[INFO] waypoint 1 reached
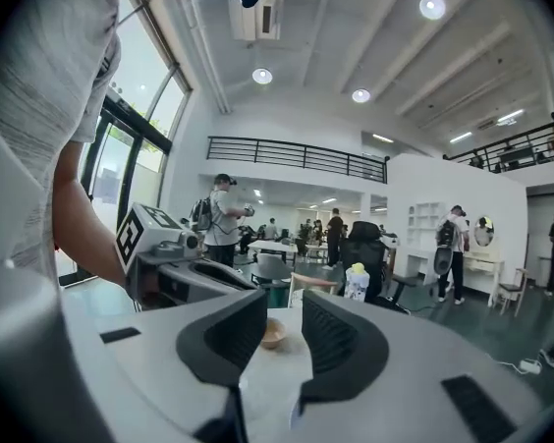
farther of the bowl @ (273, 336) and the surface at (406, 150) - the surface at (406, 150)
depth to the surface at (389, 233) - 3.63 m
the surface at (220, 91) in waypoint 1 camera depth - 3.31 m
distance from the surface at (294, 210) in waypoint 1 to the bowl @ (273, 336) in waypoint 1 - 6.24 m
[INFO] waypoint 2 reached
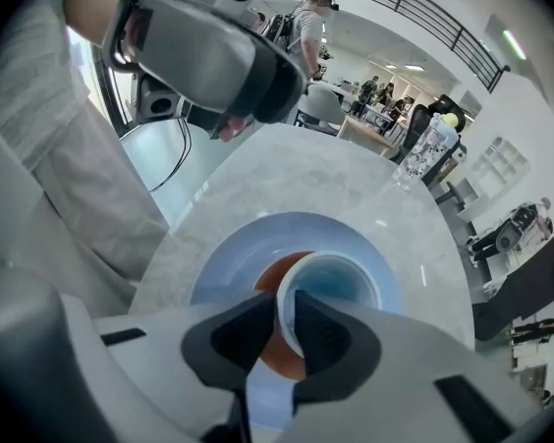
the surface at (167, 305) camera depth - 0.14 m
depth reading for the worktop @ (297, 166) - 0.31 m
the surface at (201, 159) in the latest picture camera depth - 1.43 m
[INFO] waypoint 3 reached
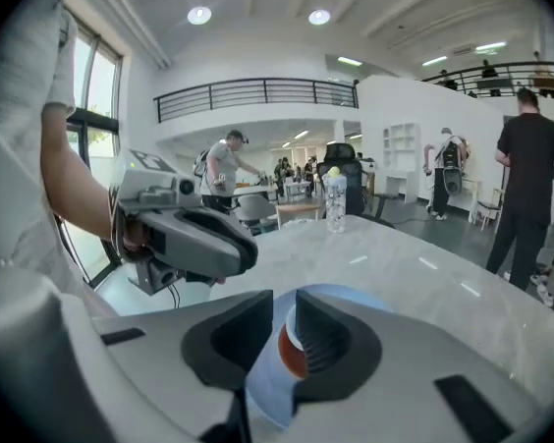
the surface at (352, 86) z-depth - 3.46 m
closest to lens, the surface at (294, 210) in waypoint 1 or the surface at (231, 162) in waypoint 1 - the surface at (231, 162) in waypoint 1
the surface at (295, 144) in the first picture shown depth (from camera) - 4.18 m
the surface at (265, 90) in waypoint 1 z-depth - 4.10 m
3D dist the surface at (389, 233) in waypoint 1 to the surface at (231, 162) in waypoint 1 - 5.08 m
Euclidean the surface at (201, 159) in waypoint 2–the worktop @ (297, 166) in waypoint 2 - 1.51 m
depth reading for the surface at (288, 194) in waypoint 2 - 0.26 m
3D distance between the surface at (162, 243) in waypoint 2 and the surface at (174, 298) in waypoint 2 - 0.08 m
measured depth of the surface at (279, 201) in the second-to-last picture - 0.25 m
